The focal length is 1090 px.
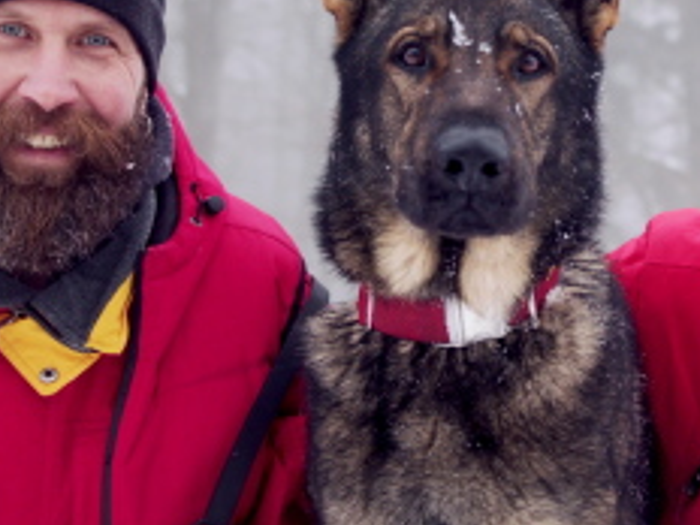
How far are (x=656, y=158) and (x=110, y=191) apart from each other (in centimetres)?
888

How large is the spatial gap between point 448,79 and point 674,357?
1002mm

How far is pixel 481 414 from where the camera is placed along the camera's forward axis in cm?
221

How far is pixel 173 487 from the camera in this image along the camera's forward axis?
260 centimetres

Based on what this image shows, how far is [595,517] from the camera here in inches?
84.5

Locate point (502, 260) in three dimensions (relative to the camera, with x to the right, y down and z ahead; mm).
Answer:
(327, -3, 2321)

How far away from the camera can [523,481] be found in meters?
2.15

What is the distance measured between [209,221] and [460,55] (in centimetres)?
82

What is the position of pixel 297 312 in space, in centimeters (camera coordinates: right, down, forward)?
(-13, 13, 284)

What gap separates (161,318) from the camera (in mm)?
2560

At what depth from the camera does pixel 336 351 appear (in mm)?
2451

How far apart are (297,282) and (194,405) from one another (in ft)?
1.50

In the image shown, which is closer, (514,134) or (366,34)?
(514,134)

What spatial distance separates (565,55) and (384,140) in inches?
17.7

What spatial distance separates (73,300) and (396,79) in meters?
0.85

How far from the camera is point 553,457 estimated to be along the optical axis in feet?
7.11

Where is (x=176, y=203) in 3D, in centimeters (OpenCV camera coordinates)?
(-42, -15, 274)

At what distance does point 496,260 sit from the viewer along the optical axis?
7.60 feet

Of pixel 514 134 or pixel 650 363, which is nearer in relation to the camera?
pixel 514 134

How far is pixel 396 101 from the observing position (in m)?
2.30
